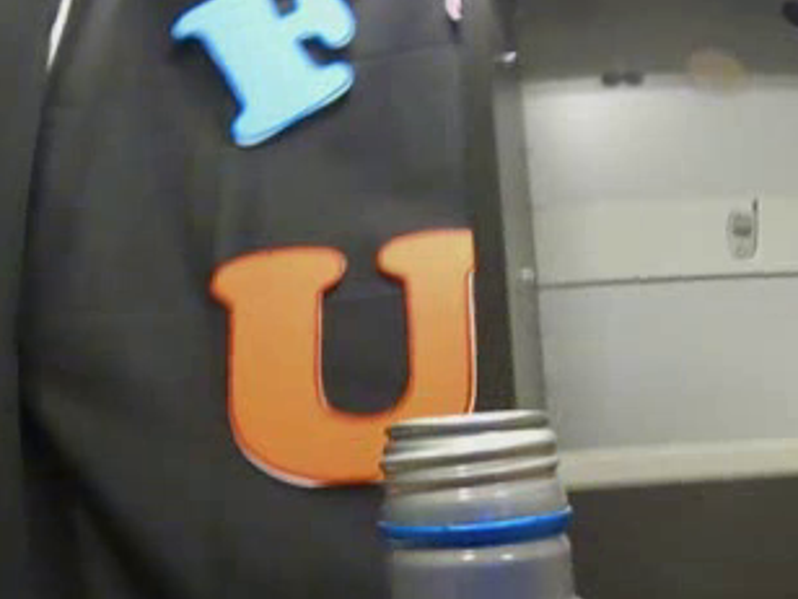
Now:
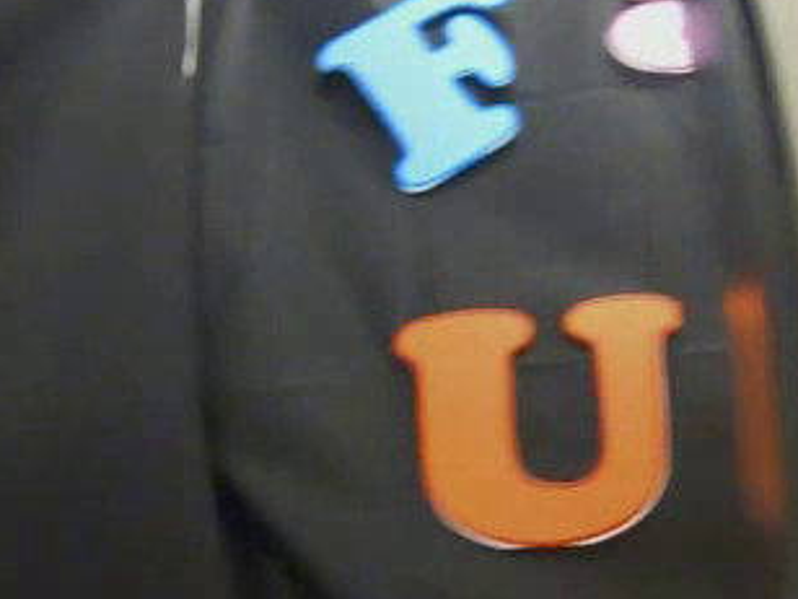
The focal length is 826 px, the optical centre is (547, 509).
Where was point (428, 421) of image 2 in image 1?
[237, 356]
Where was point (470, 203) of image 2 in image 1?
[298, 153]
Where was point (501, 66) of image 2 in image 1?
[342, 28]
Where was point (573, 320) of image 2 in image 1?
[387, 256]
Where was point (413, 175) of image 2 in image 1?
[248, 128]
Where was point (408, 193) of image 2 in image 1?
[241, 145]
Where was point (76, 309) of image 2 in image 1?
out of view
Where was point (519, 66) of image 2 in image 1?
[360, 28]
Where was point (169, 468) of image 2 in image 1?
out of view
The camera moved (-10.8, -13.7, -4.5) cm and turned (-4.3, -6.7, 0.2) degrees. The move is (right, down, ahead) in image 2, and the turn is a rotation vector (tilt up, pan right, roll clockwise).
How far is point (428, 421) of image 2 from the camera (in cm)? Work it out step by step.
Same point in image 1: (237, 356)
Lens distortion: too large to triangulate
Depth ≈ 87.9 cm
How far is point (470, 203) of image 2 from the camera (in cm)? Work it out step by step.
Same point in image 1: (298, 153)
Lens distortion: too large to triangulate
Depth ≈ 87.7 cm
